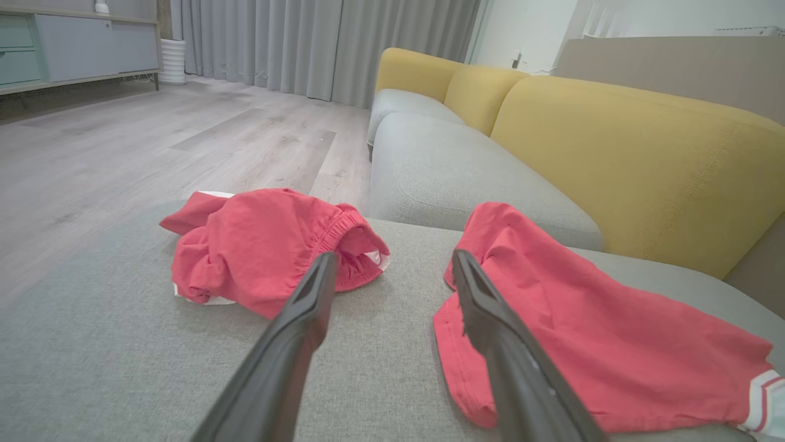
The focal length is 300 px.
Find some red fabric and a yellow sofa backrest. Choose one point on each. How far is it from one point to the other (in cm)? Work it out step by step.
Red fabric: pixel (257, 234), depth ≈ 25.1 cm
Yellow sofa backrest: pixel (666, 161), depth ≈ 66.8 cm
Offset in the image plane ≈ 76.5 cm
Depth offset = 66.8 − 25.1 = 41.7 cm
Distance = √(offset in the image plane² + depth offset²) = √(76.5² + 41.7²) = 87.1 cm
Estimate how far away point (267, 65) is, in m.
3.259
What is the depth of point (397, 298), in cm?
30.8
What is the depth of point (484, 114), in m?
1.720
